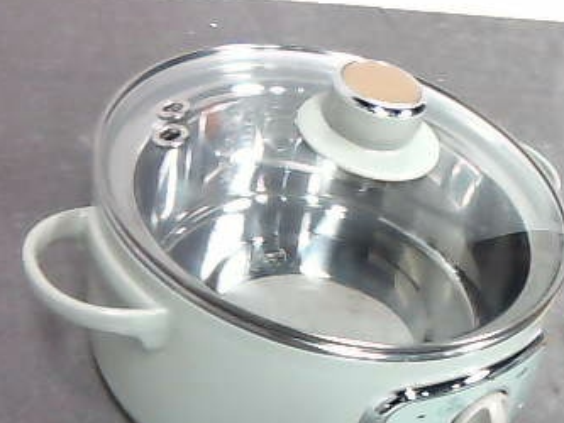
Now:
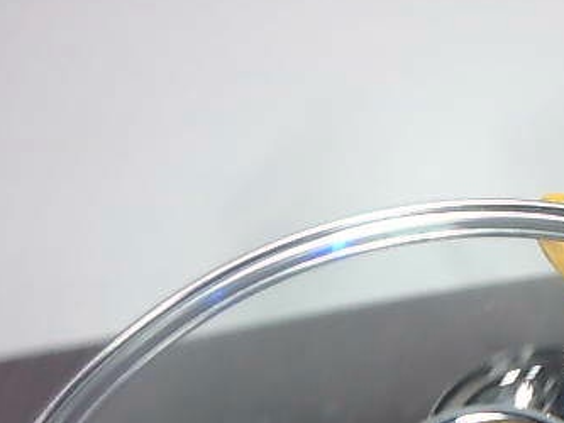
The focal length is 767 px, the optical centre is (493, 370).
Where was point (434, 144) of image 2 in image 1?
out of view
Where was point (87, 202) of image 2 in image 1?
out of view
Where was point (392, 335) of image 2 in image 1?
[67, 37]
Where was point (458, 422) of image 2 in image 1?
moved
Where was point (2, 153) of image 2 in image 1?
out of view
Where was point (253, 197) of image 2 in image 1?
out of view
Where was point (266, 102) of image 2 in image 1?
out of view
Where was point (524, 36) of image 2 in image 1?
out of view
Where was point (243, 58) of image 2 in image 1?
out of view
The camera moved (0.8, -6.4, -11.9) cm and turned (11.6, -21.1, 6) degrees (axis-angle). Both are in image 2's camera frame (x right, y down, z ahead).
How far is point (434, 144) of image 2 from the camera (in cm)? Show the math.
Match in image 1: out of view, so can't triangulate
Depth ≈ 81.9 cm
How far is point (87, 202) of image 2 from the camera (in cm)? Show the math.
Match in image 1: out of view, so can't triangulate
Depth ≈ 74.6 cm
